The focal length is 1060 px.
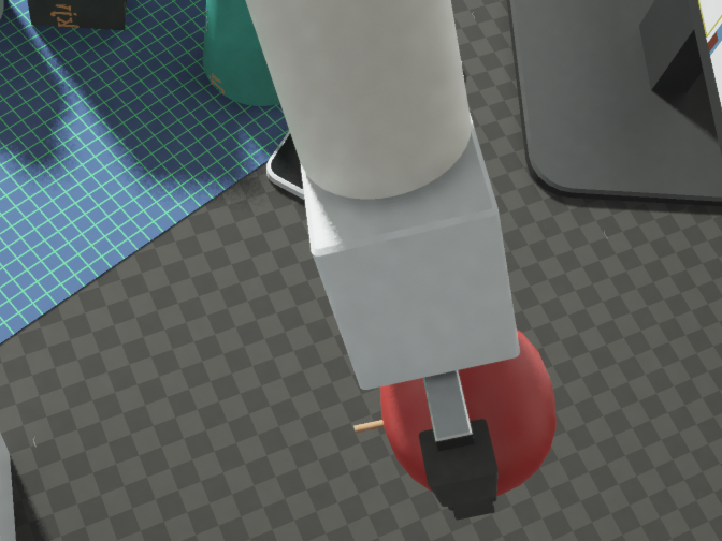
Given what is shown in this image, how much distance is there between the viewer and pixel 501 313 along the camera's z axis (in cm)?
27.0

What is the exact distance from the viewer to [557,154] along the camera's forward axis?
0.68 meters

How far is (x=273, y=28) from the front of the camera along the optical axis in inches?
8.59

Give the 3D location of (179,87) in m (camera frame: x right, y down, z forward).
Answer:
(-0.114, -0.116, 0.666)

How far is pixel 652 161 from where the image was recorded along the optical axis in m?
0.69

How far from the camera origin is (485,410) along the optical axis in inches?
12.75

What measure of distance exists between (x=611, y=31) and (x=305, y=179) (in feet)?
1.73

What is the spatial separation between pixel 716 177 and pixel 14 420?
0.46 m

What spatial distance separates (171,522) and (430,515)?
13.8 centimetres

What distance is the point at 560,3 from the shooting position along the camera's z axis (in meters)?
0.74

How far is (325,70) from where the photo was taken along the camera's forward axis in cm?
22.0

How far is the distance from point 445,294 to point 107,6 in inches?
18.30

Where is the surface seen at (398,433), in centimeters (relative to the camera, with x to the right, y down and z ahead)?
(1.2, 5.2, 33.7)

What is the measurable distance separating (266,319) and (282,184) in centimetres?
8.8

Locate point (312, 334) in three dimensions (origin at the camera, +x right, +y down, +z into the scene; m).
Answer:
(-0.028, 0.037, 0.607)

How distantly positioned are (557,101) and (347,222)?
0.48 metres

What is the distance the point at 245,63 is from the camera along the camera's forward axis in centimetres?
62.5

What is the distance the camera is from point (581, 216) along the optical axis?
26.57 inches
